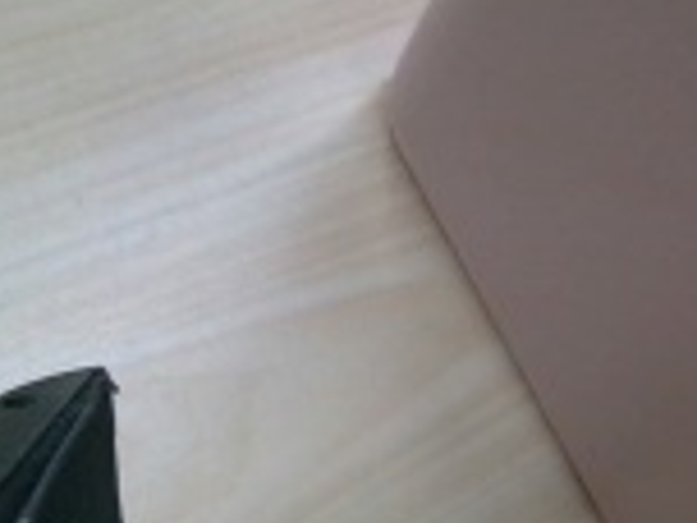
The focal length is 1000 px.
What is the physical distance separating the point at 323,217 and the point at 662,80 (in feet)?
0.35

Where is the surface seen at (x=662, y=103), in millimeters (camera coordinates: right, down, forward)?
(47, -23, 152)

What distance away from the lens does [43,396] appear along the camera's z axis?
0.299 feet

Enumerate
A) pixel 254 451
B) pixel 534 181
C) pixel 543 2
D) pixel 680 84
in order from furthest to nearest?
pixel 254 451
pixel 534 181
pixel 543 2
pixel 680 84

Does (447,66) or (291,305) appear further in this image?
(291,305)

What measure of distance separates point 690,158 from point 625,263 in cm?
3.2

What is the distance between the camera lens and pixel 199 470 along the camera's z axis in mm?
220

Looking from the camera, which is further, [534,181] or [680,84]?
[534,181]

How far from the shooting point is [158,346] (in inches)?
8.84

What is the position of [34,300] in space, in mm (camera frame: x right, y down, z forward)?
(-69, 9, 221)

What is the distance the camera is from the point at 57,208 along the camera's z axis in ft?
0.74

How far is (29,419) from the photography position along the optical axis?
0.09 meters

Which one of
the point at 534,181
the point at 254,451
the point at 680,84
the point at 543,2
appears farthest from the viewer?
the point at 254,451

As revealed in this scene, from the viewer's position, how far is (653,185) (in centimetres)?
16.3

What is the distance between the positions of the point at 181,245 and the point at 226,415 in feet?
0.13

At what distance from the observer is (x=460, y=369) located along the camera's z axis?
0.786 feet

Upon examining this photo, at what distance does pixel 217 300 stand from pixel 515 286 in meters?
0.07

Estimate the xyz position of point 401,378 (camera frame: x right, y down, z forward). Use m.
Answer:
(0.013, 0.028, 0.236)

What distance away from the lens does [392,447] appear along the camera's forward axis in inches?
9.09

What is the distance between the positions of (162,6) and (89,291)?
72mm

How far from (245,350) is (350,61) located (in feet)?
0.26

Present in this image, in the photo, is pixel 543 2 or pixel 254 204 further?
pixel 254 204

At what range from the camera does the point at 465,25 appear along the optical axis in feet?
0.64
